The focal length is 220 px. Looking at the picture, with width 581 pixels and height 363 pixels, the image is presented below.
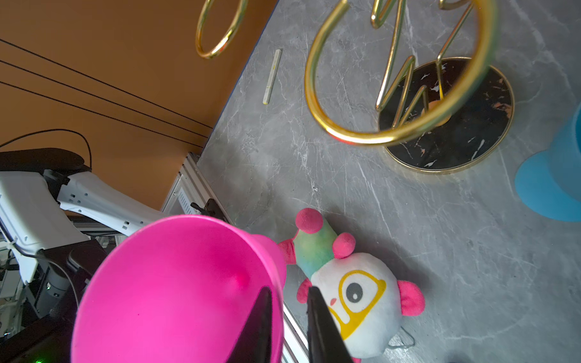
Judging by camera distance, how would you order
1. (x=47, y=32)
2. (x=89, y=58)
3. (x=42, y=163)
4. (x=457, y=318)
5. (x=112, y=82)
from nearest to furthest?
(x=457, y=318), (x=42, y=163), (x=47, y=32), (x=89, y=58), (x=112, y=82)

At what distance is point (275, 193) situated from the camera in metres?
0.47

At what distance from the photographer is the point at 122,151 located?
0.60 m

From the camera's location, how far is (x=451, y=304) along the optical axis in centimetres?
27.6

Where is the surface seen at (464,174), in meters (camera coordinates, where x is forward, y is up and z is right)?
(0.286, 0.009, 0.231)

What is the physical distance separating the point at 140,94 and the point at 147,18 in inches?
6.59

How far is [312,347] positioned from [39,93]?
2.239ft

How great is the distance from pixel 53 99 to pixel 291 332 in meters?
0.67

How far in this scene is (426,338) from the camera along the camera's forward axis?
0.29 m

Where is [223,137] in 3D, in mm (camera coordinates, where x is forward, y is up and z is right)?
(613, 120, -192)

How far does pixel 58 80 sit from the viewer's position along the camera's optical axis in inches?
17.53

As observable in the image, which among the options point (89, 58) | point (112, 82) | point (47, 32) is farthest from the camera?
point (112, 82)

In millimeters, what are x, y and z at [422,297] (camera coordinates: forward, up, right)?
(264, -131, 159)

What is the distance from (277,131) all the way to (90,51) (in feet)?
1.40

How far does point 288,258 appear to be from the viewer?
14.11 inches

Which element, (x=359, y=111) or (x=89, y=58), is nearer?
(x=359, y=111)

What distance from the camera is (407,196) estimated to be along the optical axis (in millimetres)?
321

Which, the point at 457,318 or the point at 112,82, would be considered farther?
the point at 112,82

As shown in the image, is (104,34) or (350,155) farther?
(104,34)

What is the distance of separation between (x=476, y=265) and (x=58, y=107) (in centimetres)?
80.8

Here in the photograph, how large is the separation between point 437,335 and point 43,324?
452 mm

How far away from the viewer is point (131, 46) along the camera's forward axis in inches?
19.06

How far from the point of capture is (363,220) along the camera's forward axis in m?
0.35
